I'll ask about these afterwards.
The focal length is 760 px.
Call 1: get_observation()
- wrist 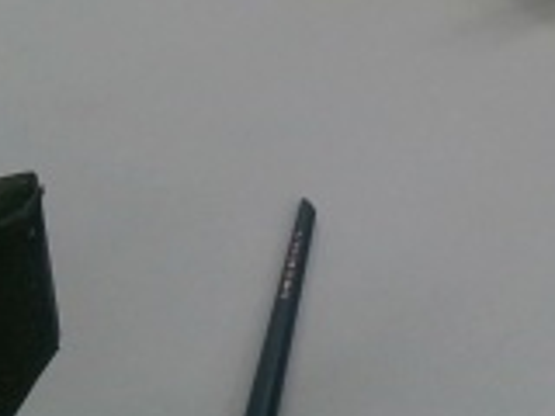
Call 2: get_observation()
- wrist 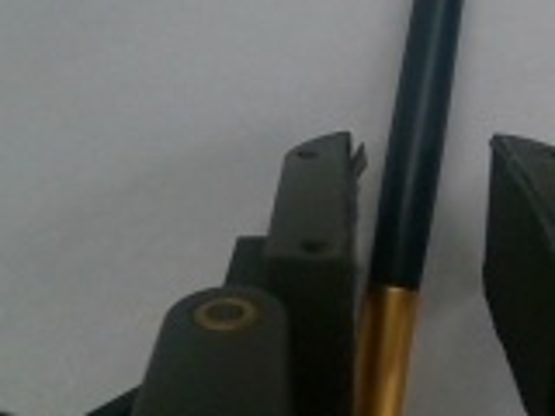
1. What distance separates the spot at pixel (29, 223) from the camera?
Roughly 11.5 cm.
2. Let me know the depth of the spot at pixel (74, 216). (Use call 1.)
It's about 20.9 cm away.
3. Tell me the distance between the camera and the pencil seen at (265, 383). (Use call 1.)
17.8 cm from the camera.
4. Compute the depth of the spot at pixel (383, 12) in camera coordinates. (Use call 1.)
Somewhere near 29.4 cm.
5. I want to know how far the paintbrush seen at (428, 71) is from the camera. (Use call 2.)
It's about 10.9 cm away.
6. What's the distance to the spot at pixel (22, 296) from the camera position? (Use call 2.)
It's 11.4 cm away.
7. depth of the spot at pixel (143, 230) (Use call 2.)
Depth: 11.4 cm.
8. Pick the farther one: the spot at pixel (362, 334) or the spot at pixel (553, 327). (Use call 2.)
The spot at pixel (362, 334) is the farther one.
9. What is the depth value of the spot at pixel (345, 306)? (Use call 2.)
I'd estimate 7.3 cm.
